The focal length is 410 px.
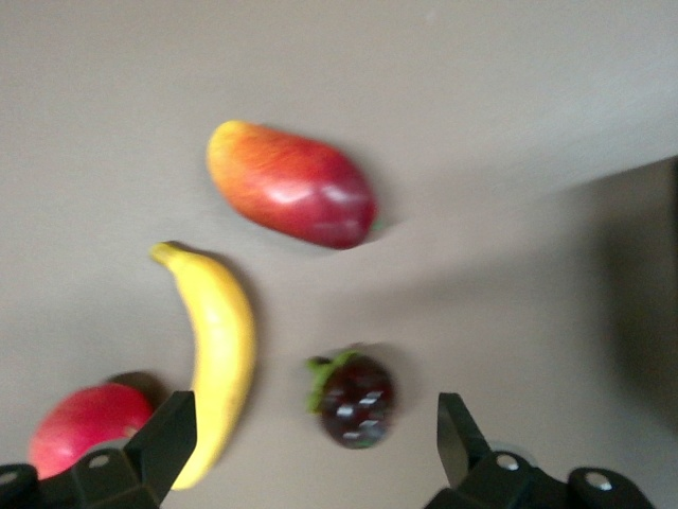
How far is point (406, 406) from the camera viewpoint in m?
0.313

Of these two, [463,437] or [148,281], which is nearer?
[463,437]

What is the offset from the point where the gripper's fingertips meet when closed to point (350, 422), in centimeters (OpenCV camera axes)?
(1.5, 4.2, 9.8)

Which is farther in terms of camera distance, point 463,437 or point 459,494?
point 463,437

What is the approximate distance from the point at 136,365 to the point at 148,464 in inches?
9.69

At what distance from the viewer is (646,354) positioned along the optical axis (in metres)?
0.290

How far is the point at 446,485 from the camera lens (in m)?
0.317

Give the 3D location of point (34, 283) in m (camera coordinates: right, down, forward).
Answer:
(-0.252, 0.020, 0.333)

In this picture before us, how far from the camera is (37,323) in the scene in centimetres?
33.7

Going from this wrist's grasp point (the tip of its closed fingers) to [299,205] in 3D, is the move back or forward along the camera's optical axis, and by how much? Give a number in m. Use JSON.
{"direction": "forward", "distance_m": 0.083}

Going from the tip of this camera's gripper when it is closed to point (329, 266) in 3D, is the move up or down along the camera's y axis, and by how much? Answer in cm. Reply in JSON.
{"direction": "up", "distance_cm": 5.7}

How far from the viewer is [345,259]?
30.5cm

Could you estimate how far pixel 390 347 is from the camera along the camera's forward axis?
12.16 inches

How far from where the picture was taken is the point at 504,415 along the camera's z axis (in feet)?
1.005

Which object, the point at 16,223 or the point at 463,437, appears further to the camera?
the point at 16,223

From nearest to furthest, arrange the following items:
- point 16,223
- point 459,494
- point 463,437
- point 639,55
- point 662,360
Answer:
point 459,494 < point 463,437 < point 639,55 < point 662,360 < point 16,223

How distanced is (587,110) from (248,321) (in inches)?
10.89

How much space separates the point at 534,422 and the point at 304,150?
0.844 ft

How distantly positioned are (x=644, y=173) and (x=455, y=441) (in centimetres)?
25.4

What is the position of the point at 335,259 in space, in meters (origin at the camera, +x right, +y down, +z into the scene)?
(-0.005, 0.000, 0.306)

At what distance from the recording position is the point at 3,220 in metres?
0.329

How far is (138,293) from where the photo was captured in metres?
0.325

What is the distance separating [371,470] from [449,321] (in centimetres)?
13.5

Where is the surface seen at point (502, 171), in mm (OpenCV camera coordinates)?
(112, -61, 286)

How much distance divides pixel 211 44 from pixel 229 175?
4.52 inches

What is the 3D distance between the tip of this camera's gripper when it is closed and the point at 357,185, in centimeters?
14.2

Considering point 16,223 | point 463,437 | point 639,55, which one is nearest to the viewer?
point 463,437
